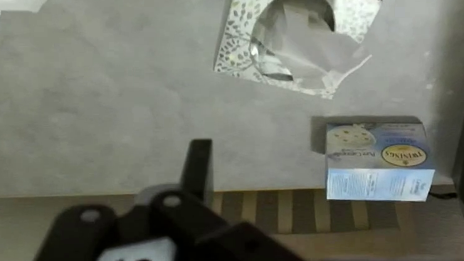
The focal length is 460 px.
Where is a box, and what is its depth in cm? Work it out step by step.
Position in the image: (381, 169)
Opposite edges: (326, 161), (432, 161)
Span in the image = 432 - 326 = 106 px
True span ≈ 12.6 cm
Depth = focal length × true span / span in the image = 460 × 12.6 / 106 = 54.7 cm
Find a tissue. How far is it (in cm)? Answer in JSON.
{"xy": [303, 54], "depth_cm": 32.7}
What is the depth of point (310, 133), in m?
0.645
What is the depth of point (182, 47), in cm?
56.1
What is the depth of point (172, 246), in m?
0.109
